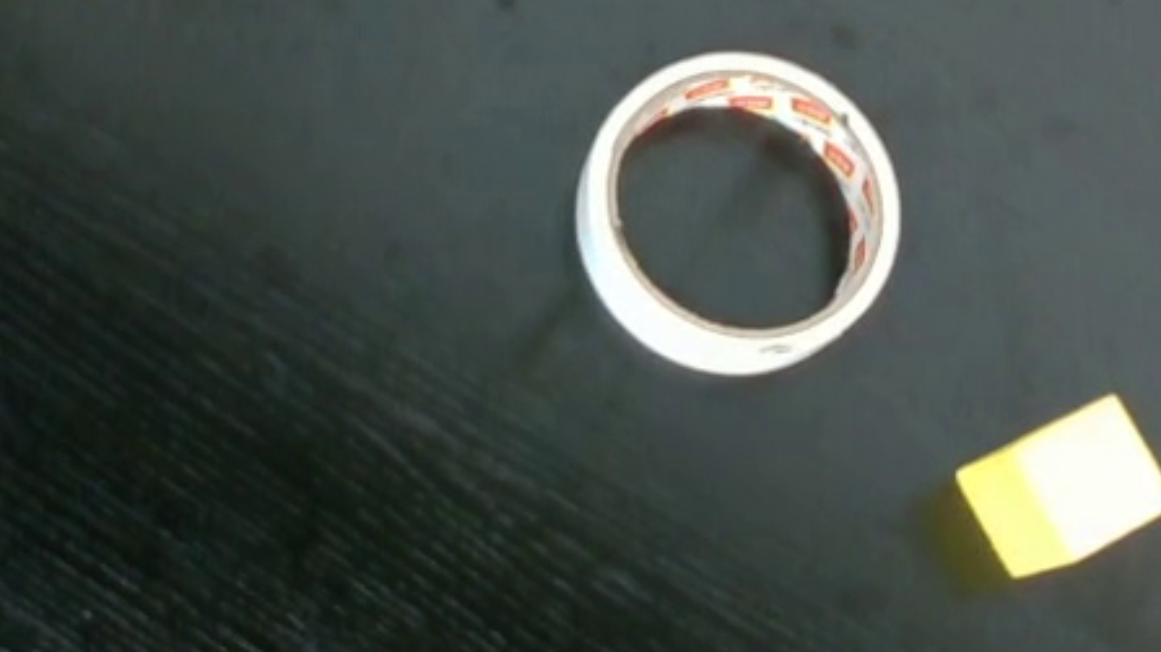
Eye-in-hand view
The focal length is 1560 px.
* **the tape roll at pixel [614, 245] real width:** 9.8 centimeters
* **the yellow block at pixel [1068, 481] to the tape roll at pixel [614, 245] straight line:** 14.2 centimeters
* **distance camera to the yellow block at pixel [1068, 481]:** 43.9 centimeters
